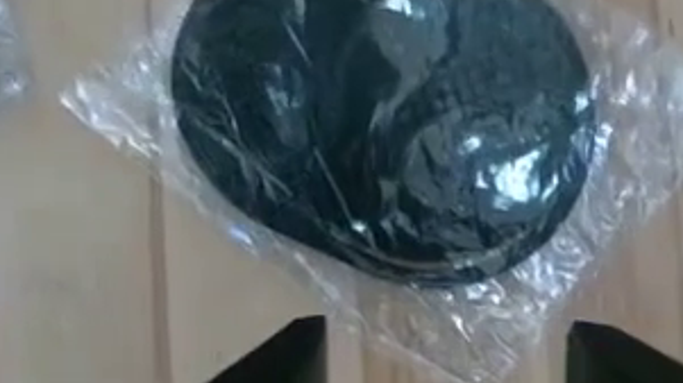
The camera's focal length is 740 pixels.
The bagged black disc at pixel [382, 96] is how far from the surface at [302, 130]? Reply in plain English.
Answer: That's roughly 1.9 cm.
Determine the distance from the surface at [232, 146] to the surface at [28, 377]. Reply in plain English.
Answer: Close to 7.2 cm.
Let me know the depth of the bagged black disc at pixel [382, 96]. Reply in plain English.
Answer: Close to 16.6 cm.
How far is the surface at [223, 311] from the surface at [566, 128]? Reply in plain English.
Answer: Around 9.0 cm.
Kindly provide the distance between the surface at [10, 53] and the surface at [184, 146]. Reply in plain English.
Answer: About 4.6 cm.
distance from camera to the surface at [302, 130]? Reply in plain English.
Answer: I'd estimate 16.6 cm.
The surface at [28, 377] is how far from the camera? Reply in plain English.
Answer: Roughly 17.1 cm.
